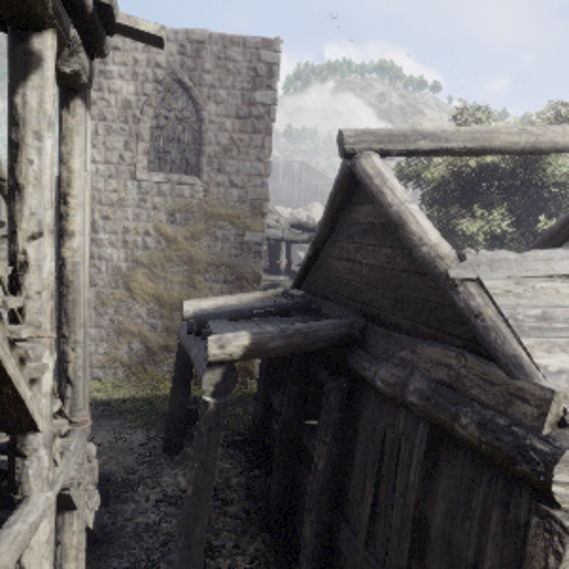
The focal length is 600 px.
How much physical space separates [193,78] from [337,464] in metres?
13.1

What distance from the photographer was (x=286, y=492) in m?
11.3

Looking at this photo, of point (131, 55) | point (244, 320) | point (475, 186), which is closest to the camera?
point (244, 320)

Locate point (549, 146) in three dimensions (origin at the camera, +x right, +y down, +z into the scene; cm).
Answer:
(404, -211, 946)

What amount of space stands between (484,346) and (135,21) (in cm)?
553

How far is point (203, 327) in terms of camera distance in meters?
11.0

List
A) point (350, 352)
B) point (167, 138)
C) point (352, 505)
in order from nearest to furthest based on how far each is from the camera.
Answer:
point (352, 505) → point (350, 352) → point (167, 138)

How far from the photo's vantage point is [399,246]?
7.98 metres

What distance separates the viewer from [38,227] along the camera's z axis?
591 cm

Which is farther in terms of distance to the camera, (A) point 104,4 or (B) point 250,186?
(B) point 250,186

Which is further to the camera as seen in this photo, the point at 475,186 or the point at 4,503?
the point at 475,186

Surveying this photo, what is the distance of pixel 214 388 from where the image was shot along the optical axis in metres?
9.02

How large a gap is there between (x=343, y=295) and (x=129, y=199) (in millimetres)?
10158

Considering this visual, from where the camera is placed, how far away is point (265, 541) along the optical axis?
1120 centimetres

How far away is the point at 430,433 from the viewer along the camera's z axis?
674 centimetres

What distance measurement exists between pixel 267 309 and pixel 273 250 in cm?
2196

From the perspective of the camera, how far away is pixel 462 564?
19.2 feet

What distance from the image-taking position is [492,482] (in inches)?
223

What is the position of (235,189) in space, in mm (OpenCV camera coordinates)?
(-1522, -2862, 18429)

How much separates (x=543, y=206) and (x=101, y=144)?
2043cm

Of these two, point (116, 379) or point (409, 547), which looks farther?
point (116, 379)

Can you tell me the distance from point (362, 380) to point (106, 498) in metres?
6.24

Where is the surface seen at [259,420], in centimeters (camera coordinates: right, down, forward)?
(-58, 313, 1379)
